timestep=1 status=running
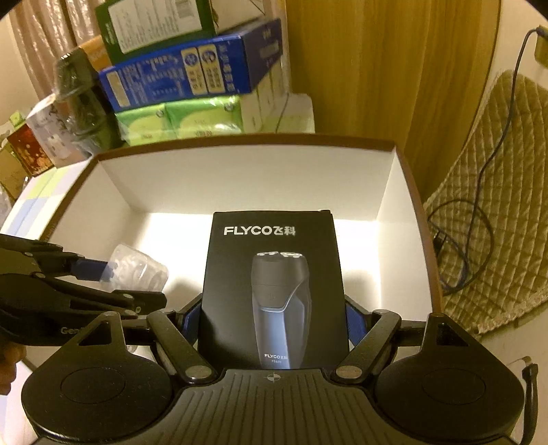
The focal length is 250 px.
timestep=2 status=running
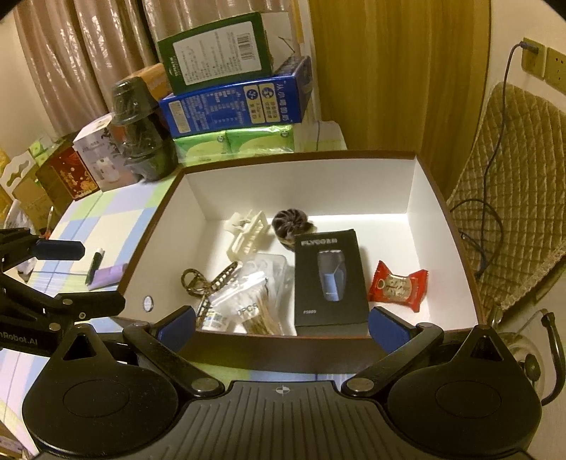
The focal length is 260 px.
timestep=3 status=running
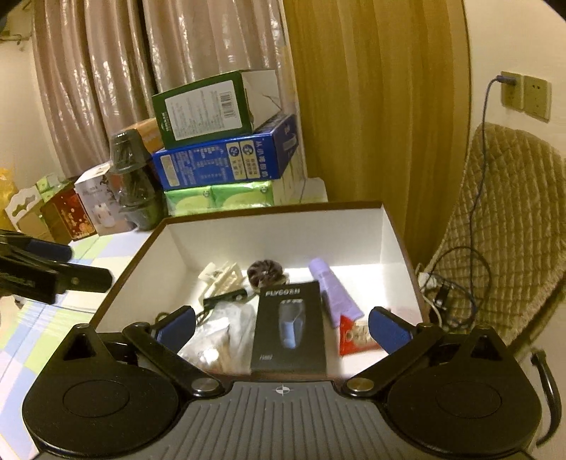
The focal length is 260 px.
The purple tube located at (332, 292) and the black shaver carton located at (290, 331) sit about 91 millimeters from each other.
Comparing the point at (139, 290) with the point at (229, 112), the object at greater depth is the point at (229, 112).
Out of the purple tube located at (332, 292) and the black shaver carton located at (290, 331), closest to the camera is the black shaver carton.
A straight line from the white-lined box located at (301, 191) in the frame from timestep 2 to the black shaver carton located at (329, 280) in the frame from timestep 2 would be 144 millimeters long.
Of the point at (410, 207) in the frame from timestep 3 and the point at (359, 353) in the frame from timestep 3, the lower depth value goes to the point at (359, 353) in the frame from timestep 3.
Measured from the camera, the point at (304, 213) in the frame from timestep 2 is 372 millimeters away.
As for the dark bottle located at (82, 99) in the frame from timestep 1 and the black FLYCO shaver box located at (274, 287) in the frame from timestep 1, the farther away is the dark bottle.
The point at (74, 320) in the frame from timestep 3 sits 383 millimeters from the camera.
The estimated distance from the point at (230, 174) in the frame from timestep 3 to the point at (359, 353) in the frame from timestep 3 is 380 millimeters.
